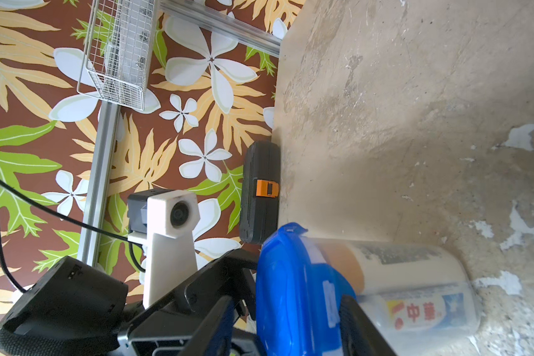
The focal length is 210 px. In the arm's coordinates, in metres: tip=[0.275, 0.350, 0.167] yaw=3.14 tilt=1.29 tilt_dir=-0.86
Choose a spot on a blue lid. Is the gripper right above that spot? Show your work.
Blue lid: at (300, 288)
Where the gripper would land: (310, 305)
Gap right in the image ≈ -0.004 m
Gap up in the image ≈ 0.007 m
Image right, in the arm's axes = (cos(yaw), sin(yaw)) = (cos(3.14), sin(3.14)) = (-1.000, 0.002)
Image up, in the arm's axes = (-sin(yaw), cos(yaw)) = (-0.002, -1.000)
Move = gap right · image right + gap up · image up = -0.004 · (-1.000, 0.002) + 0.007 · (-0.002, -1.000) = (0.004, -0.007) m
Target = tip + move = (0.275, 0.350) + (0.004, -0.007) = (0.279, 0.343) m
Distance to move = √(0.004² + (-0.007)²) = 0.008 m
Lined up (within 0.02 m)? 0.008 < 0.02, so yes
